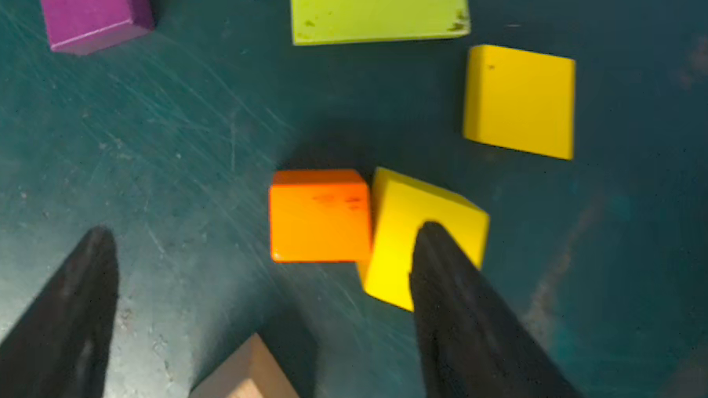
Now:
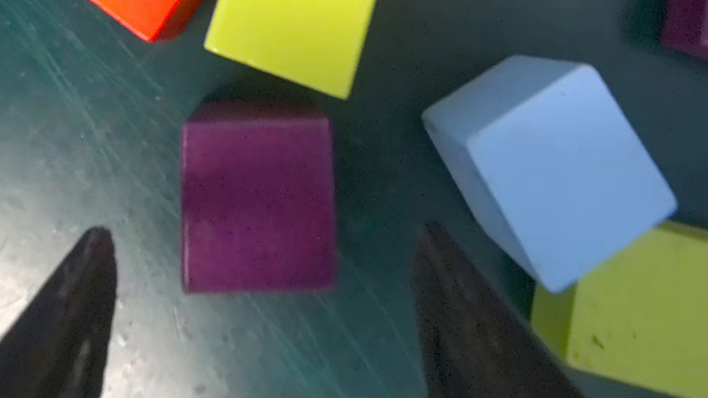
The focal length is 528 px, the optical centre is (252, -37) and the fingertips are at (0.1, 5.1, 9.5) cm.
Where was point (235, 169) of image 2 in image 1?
out of view
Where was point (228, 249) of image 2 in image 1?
[70, 17]
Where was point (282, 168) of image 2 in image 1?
out of view
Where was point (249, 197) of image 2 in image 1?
out of view
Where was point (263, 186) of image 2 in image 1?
out of view
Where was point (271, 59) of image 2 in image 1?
out of view
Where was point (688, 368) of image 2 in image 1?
[365, 21]
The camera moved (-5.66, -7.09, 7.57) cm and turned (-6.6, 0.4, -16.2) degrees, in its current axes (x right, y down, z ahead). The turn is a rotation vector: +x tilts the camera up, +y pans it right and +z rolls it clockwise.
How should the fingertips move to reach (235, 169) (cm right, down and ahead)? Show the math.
Match in image 1: out of view, so can't triangulate
Depth by eye ≈ 10.2 cm
Right of the camera ≈ -0.3 cm
Down from the camera ≈ 3.7 cm
From the fingertips = (right, down, depth) - fingertips = (-0.3, 3.7, 10.2) - (0.1, 5.1, 9.5) = (-0.4, -1.4, 0.7) cm
If I closed now, would that point be between the fingertips? maybe
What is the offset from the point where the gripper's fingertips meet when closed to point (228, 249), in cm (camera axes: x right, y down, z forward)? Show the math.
Match in image 1: (70, 17)
Lens distortion: small
Corrected for the turn = (70, 17) rotated by (6.6, -0.4, 16.2) degrees = (67, -97)
Parallax in y = -97 - 249 = -346 px
Pixels from centre = -97 - (-37) = -60 px
Depth = (focal length × move down - pixels from centre × move ahead) / parallax = (528 × (-7.09) - (-60) × 7.57) / (-346) = (-3743.52 - (-454.2)) / (-346) = -3289.32 / (-346) = 9.5 cm
Right of the camera ≈ -0.4 cm
Down from the camera ≈ 4.8 cm
From the fingertips = (right, down, depth) - fingertips = (-0.4, 4.8, 9.5) - (0.1, 5.1, 9.5) = (-0.5, -0.3, 0.0) cm
If I closed now, would that point be between the fingertips? yes
